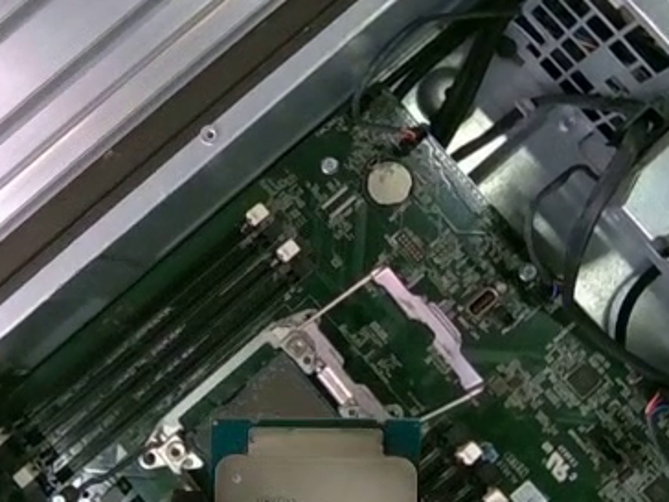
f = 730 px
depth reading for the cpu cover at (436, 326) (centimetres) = 27.8
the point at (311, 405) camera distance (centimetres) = 32.2
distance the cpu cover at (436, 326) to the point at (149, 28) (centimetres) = 20.2
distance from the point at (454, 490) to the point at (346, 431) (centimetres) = 18.6
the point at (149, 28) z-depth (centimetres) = 35.0
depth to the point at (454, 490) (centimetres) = 32.2
